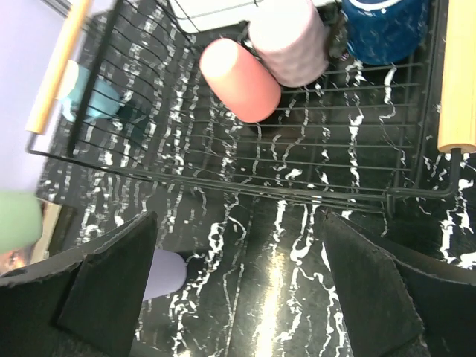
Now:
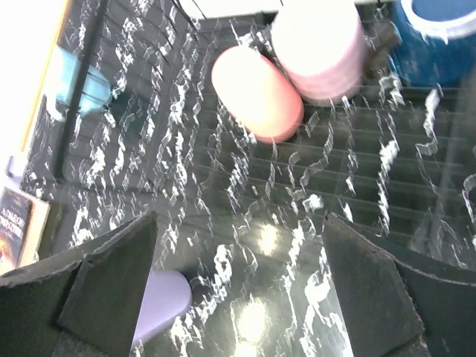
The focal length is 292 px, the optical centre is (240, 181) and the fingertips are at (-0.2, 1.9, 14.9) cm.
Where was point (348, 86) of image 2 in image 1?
[317, 71]
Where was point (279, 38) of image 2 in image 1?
[253, 30]
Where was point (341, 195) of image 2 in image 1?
[316, 163]
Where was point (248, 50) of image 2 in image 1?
[227, 40]
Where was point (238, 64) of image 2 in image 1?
[222, 55]
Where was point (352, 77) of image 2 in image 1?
[320, 64]
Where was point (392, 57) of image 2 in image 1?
[350, 45]
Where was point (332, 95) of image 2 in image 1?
[305, 80]
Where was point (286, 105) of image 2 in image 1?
[265, 88]
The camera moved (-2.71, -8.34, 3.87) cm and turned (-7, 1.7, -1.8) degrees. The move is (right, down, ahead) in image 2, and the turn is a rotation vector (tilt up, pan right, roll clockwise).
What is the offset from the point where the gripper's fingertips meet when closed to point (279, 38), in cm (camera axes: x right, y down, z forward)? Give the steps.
Match in image 1: (253, 30)
Lens distortion: small
Corrected for the turn = (253, 30) rotated by (7, -1.7, 1.8) degrees = (251, -18)
Disparity in y = -18 - 38 = -56 px
Pixels from centre = -18 - 181 = -199 px
Depth = (focal length * move down - pixels from centre * move ahead) / disparity = (292 * (-8.34) - (-199) * 3.87) / (-56) = (-2435.28 - (-770.13)) / (-56) = -1665.15 / (-56) = 29.7 cm
Right of the camera ~ 3.9 cm
Down from the camera ~ -14.8 cm
From the fingertips = (right, down, depth) - fingertips = (3.9, -14.8, 29.7) - (-0.2, 1.9, 14.9) = (4.1, -16.7, 14.8) cm
Between the fingers? no
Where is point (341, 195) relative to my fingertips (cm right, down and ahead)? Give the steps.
Match in image 1: (316, 163)
Lens distortion: small
Corrected for the turn = (316, 163) rotated by (7, -1.7, 1.8) degrees = (309, 129)
Disparity in y = 129 - 195 = -66 px
Pixels from centre = 129 - 181 = -52 px
Depth = (focal length * move down - pixels from centre * move ahead) / disparity = (292 * (-8.34) - (-52) * 3.87) / (-66) = (-2435.28 - (-201.24)) / (-66) = -2234.04 / (-66) = 33.8 cm
Right of the camera = (x - centre x) * depth / focal length = (341 - 240) * 33.8 / 292 = 11.7 cm
Down from the camera = (y - centre y) * depth / focal length = (195 - 181) * 33.8 / 292 = 1.6 cm
From the fingertips = (right, down, depth) - fingertips = (11.7, 1.6, 33.8) - (-0.2, 1.9, 14.9) = (11.9, -0.3, 18.9) cm
Between the fingers? no
